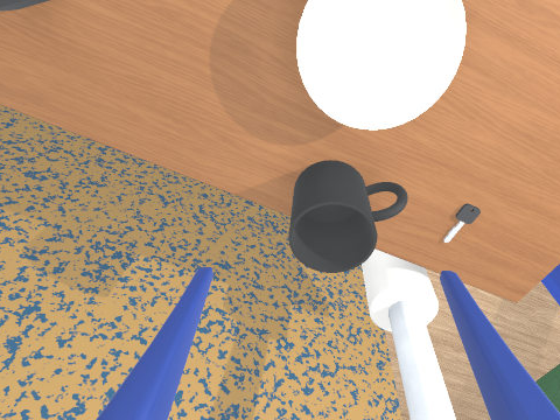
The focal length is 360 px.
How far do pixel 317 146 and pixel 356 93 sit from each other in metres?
0.07

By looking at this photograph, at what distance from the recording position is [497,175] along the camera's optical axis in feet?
1.22

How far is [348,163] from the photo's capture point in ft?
1.25

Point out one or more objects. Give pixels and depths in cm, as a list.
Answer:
- mug (334, 225): 41.1 cm
- key (463, 218): 39.9 cm
- bowl (379, 57): 31.9 cm

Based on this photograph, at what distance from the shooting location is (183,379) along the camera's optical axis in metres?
0.54

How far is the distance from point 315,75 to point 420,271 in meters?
0.30

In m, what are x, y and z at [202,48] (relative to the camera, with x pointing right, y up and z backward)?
(-0.070, 0.148, -0.334)

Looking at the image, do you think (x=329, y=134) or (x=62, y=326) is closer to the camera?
(x=329, y=134)

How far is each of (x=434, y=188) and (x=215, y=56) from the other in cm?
26.3

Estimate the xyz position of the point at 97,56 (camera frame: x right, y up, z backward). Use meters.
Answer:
(-0.168, 0.143, -0.347)

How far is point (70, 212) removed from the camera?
723 millimetres

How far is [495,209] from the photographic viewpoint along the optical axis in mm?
393

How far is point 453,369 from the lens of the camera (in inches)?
71.61

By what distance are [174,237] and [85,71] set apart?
1.513 ft

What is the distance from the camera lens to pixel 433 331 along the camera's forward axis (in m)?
1.68

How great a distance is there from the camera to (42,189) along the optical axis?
74.5 cm

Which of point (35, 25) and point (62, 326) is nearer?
point (35, 25)
